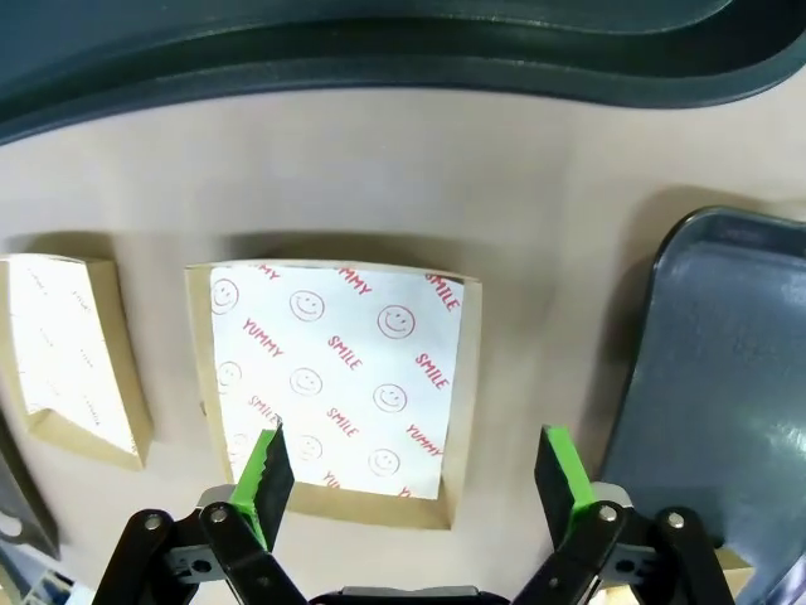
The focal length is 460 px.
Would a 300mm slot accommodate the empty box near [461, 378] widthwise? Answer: Yes.
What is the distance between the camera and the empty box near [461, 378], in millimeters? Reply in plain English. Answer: Roughly 223mm from the viewpoint.
